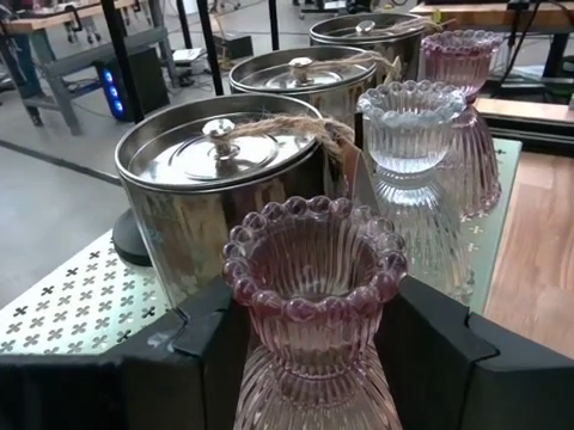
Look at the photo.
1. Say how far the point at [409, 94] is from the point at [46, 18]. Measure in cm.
about 321.5cm
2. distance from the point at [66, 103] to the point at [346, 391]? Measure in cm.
about 331.5cm
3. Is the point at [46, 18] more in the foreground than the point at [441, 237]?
no
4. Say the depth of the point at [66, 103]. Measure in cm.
about 282.6cm
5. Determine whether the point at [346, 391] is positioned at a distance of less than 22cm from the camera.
yes
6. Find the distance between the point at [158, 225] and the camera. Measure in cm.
about 12.5cm
